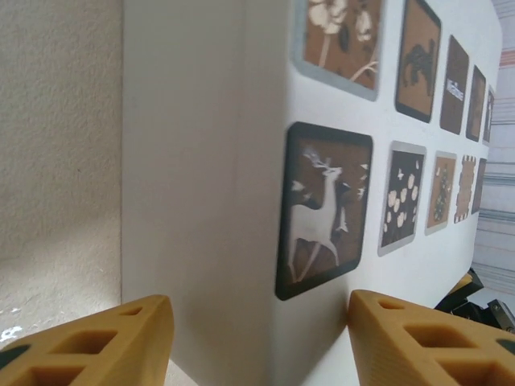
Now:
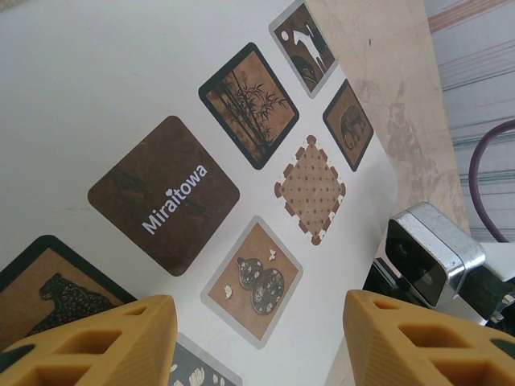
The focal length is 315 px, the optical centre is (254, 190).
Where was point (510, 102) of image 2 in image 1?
out of view
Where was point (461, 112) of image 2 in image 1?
hidden
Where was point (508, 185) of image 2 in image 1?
[500, 225]
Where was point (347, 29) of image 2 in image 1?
hidden
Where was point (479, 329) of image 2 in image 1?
on the gripper
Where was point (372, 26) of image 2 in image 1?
hidden
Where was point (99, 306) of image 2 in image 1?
moved
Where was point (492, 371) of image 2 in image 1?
on the gripper
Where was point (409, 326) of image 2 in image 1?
on the gripper
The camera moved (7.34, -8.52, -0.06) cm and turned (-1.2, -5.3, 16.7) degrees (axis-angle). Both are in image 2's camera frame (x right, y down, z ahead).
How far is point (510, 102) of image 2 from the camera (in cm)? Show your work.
Match in image 1: out of view, so can't triangulate
Depth by eye ~ 52.3 cm
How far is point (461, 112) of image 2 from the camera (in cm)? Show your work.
Match in image 1: hidden, so can't triangulate
Depth by eye ~ 57.6 cm
